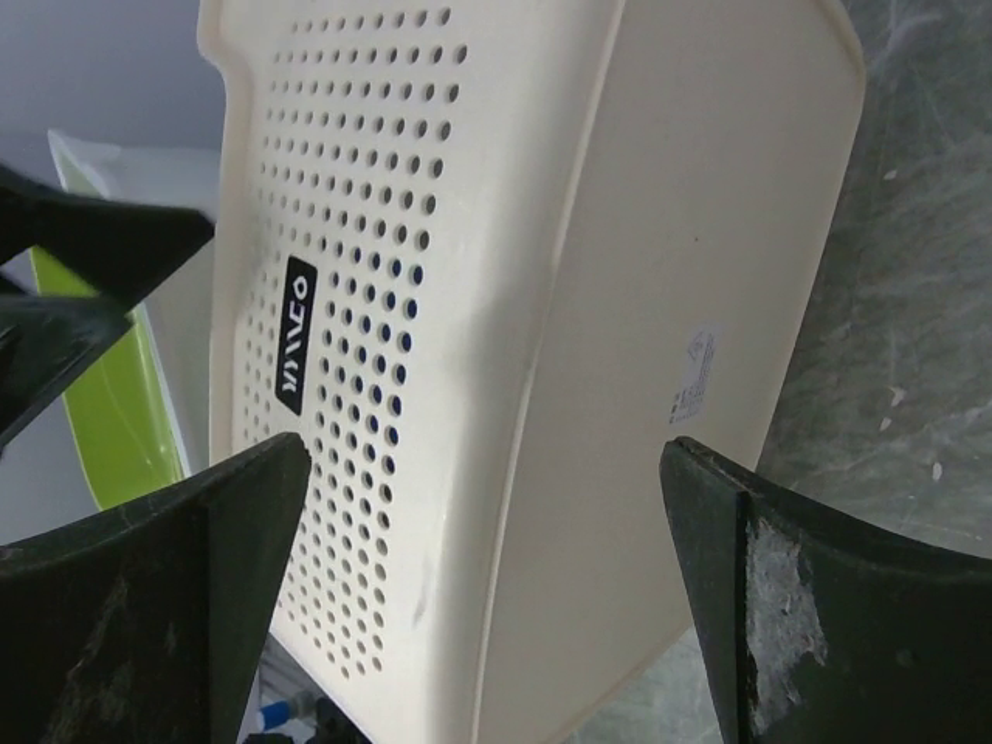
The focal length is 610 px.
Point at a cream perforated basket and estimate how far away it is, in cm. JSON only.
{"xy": [521, 228], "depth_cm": 15.9}
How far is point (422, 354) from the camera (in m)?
0.181
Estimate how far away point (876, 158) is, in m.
0.320
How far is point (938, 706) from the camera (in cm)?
6.2
